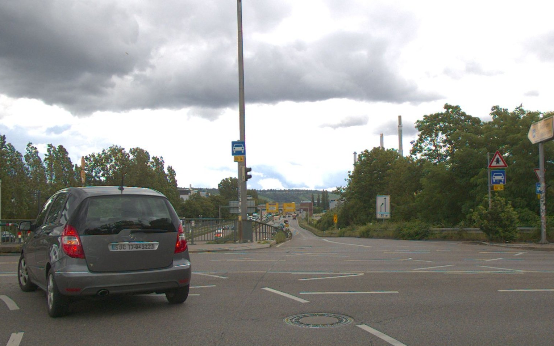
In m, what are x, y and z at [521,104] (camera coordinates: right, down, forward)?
(17.24, -4.64, 40.34)

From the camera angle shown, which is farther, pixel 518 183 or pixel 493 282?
pixel 518 183

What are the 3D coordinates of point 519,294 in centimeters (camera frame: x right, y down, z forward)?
(350, 168, 827)

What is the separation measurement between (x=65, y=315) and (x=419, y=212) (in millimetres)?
51956

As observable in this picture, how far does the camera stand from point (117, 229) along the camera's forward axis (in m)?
7.16

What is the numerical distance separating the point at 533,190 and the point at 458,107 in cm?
2309

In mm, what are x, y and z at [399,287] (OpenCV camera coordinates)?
(1928, 1721, 9107)

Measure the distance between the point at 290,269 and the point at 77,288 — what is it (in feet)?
20.4

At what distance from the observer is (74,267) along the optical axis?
266 inches

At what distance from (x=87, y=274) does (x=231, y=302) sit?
82.9 inches

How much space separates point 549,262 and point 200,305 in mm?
8965

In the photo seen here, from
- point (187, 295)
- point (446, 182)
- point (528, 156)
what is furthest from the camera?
point (446, 182)

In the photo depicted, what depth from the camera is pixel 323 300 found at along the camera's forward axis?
26.3ft

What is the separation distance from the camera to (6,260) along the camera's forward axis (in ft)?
58.0

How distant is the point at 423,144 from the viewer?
5532cm

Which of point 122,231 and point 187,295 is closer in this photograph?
point 122,231

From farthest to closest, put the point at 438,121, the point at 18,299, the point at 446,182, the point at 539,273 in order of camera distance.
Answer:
1. the point at 438,121
2. the point at 446,182
3. the point at 539,273
4. the point at 18,299

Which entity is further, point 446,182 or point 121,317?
point 446,182

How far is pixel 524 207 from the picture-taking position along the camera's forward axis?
113 ft

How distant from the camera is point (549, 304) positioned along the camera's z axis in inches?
292

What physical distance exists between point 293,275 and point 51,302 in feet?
14.5

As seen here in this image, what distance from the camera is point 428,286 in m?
9.21

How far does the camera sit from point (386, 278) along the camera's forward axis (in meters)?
10.2
